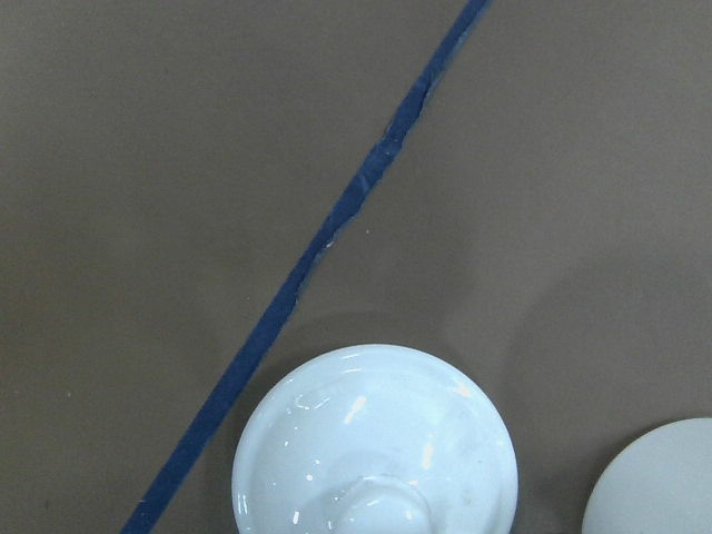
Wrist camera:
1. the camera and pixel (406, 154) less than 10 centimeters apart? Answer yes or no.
no
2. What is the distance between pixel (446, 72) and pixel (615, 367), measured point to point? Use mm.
136 millimeters
